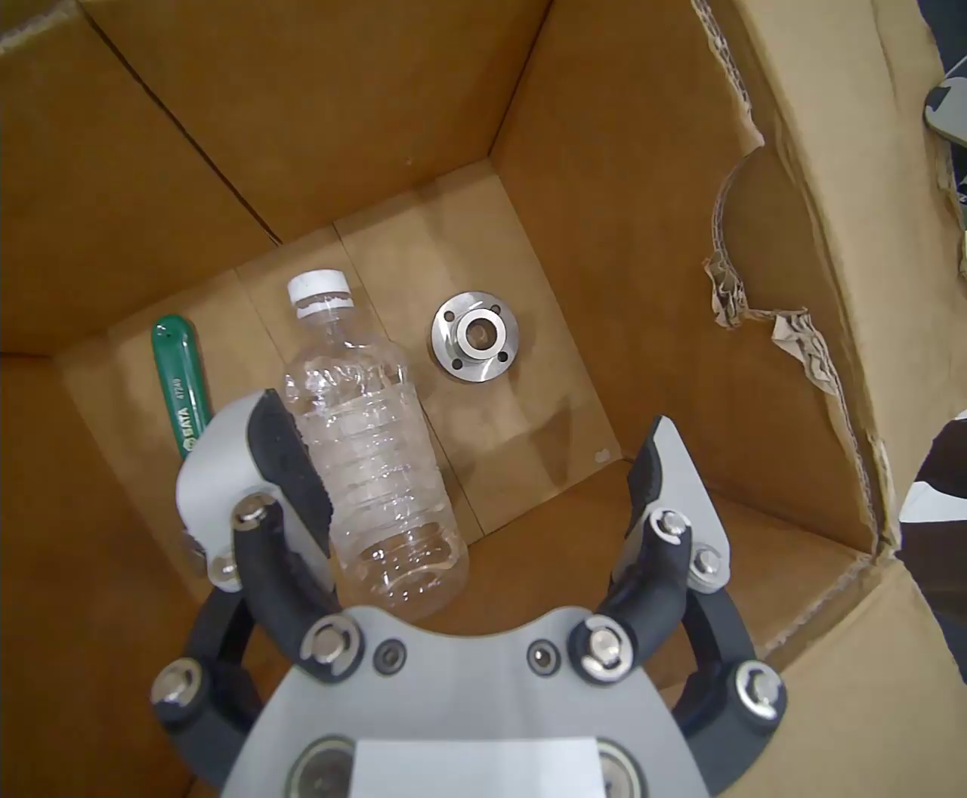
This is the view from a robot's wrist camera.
would the round metal fitting at (474,336) be more than 4.4cm across yes
Find the depth of the round metal fitting at (474,336). about 23.8cm
